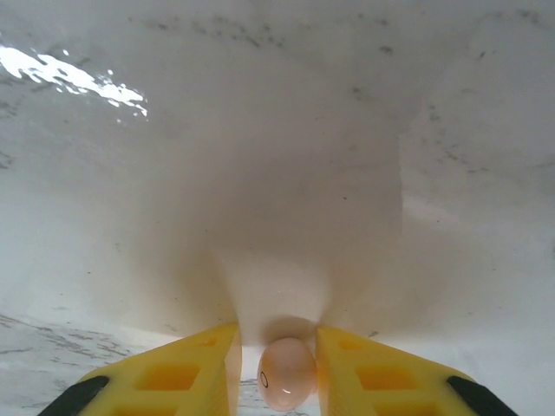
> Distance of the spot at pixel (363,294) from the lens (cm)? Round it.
8
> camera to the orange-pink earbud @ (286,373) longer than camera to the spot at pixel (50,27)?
Yes.
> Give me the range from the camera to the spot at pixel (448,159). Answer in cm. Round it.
6
